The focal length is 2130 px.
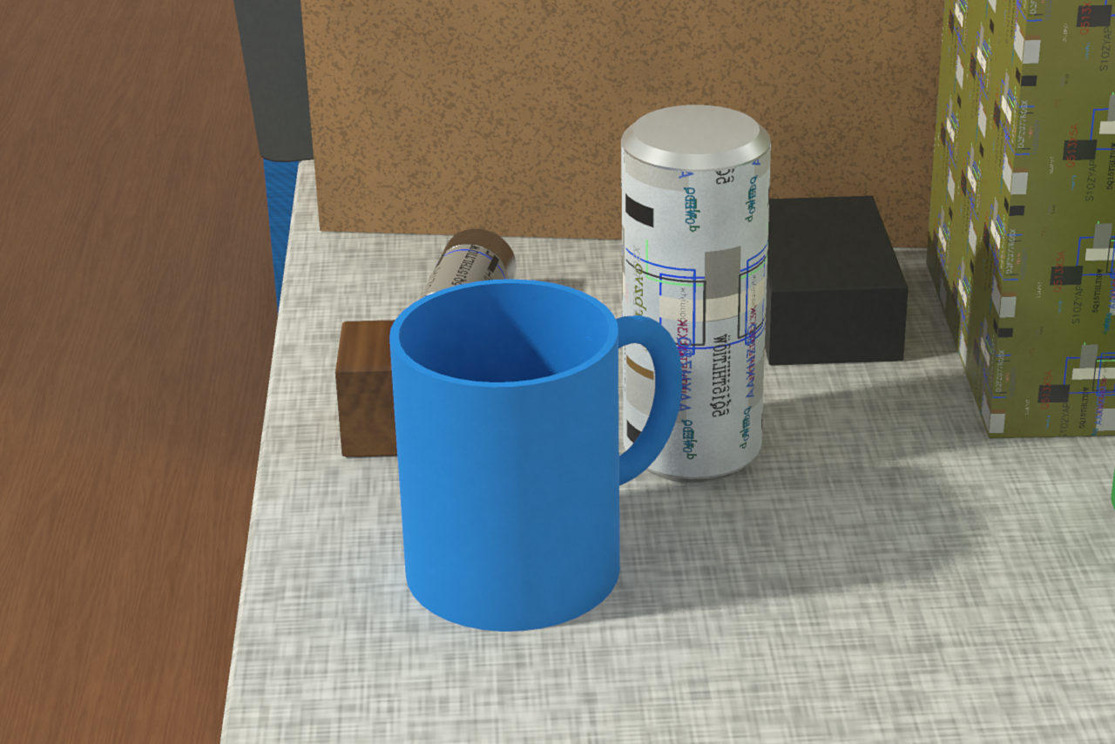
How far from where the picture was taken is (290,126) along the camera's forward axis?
1.114 meters

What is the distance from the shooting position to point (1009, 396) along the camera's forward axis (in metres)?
0.817

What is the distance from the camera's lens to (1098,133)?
2.508 ft

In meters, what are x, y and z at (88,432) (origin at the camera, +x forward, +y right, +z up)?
(2.711, -0.596, -0.077)

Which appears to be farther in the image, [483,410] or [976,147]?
[976,147]

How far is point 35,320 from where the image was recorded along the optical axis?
9.788 feet

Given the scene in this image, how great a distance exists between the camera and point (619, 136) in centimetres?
96.2

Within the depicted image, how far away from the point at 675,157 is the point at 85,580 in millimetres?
1806

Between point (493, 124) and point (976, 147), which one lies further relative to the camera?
point (493, 124)

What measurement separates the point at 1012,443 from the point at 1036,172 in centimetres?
11.3

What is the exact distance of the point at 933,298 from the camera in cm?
93.1

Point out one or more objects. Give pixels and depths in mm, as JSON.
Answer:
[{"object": "box", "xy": [832, 284], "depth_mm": 867}, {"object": "can", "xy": [698, 280], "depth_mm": 758}]

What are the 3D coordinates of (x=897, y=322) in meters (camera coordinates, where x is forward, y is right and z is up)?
(0.873, 0.139, 0.020)

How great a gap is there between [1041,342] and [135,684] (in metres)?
1.613

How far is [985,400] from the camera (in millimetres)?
830

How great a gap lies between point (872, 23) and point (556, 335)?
0.264m

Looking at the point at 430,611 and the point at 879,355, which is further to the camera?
the point at 879,355

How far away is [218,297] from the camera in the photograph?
9.949 feet
